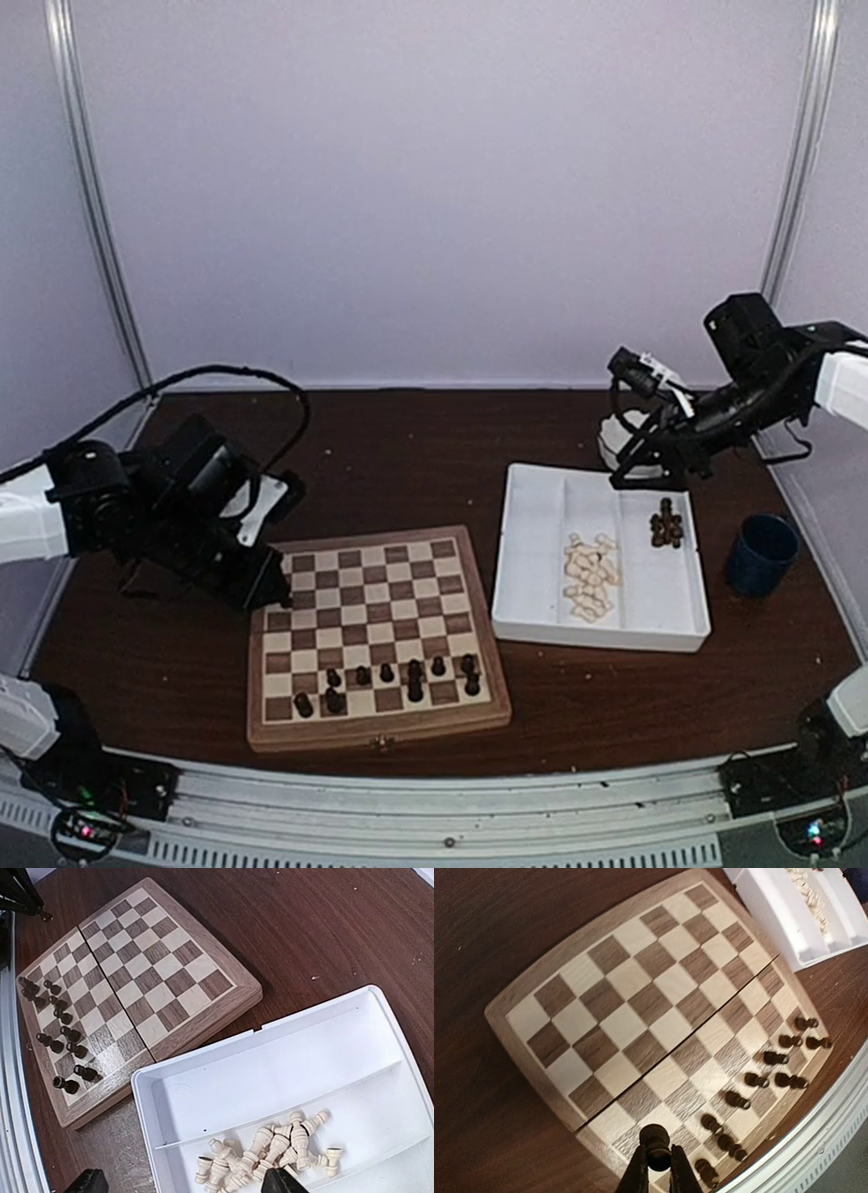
### sideways move needed to align with the white tray at 273,1073 (inches)? Format: JSON Count right as positive.
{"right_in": 3.8}

### How far does the hand need to go straight ahead to be even with the white tray at 273,1073 (inches)? Format: JSON
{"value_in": 7.6}

